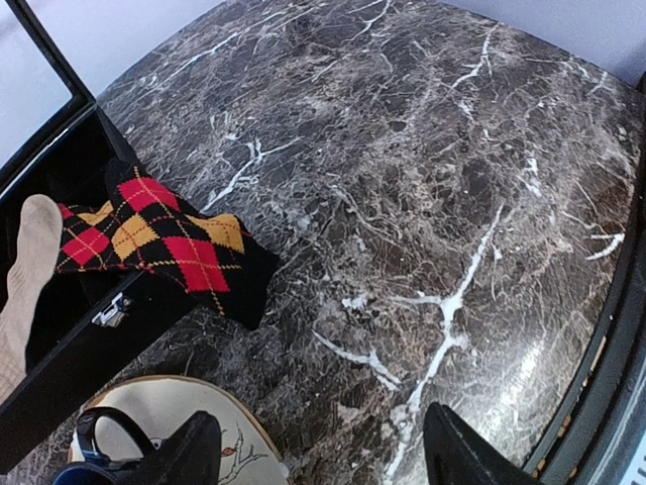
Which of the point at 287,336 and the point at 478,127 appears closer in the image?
the point at 287,336

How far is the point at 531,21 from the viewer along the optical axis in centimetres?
35.6

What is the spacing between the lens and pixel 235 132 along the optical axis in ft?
1.14

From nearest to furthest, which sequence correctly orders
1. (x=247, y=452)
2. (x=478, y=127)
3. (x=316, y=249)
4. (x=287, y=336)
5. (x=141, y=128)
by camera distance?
(x=247, y=452)
(x=287, y=336)
(x=316, y=249)
(x=478, y=127)
(x=141, y=128)

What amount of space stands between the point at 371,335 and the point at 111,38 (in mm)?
597

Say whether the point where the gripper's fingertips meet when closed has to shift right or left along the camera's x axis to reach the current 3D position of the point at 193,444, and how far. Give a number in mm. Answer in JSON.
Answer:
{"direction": "left", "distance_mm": 31}

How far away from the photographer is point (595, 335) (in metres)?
0.20

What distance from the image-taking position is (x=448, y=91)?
325 millimetres

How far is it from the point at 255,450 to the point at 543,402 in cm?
19.8

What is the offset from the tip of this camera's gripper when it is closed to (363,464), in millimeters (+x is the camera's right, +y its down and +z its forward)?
(30, 93, 104)

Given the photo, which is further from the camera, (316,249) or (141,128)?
(141,128)

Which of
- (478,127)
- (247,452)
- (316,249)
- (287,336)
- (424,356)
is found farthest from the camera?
(478,127)

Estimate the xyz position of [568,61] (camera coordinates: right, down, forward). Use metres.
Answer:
(0.335, -0.241, 0.327)

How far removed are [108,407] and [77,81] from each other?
32.3 centimetres

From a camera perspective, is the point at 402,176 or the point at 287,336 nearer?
the point at 287,336

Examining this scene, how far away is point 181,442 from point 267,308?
0.19 m

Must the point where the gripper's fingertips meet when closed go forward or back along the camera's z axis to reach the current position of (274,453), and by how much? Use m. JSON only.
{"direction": "forward", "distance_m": 0.097}

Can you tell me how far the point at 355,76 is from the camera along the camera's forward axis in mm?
356

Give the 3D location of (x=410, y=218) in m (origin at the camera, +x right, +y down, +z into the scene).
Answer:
(0.076, -0.020, 0.268)

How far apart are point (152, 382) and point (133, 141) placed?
0.30 meters

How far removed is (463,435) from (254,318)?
0.18 m

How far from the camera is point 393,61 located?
14.18 inches

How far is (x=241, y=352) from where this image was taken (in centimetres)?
24.3

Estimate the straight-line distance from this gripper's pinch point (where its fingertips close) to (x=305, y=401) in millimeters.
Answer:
142

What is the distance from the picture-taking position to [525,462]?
0.564 feet

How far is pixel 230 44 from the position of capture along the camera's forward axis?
0.44 m

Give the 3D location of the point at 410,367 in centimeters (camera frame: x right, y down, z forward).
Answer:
(6.5, 8.3, 21.9)
